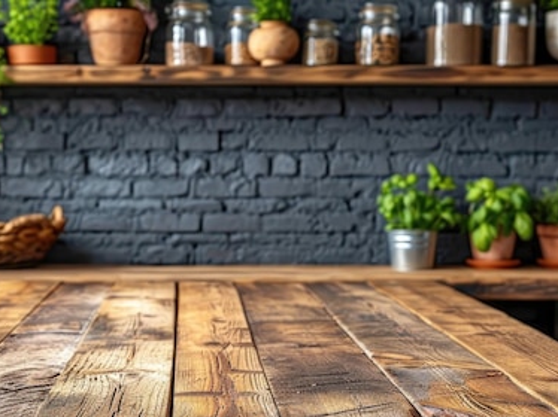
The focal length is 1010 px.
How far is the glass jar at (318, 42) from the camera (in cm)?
345.5
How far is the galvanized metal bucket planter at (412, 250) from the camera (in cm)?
337.5
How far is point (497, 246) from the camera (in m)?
3.49
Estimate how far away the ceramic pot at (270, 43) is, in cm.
342.2
